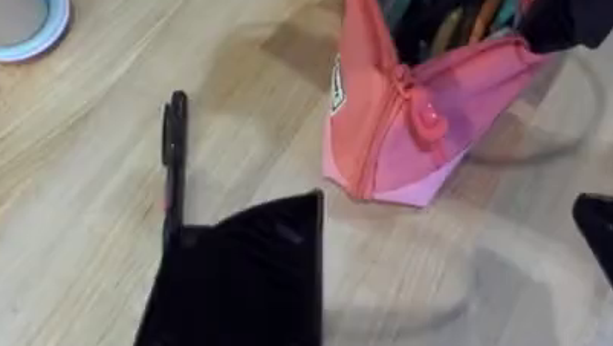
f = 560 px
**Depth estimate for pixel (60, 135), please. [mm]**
403 mm

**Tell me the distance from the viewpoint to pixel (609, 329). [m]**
0.340 m

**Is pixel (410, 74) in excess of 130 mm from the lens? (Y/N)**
Y

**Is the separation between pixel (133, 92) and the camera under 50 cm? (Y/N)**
Y

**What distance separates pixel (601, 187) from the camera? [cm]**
37.0 cm

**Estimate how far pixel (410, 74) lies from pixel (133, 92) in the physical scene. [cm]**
21.4 cm

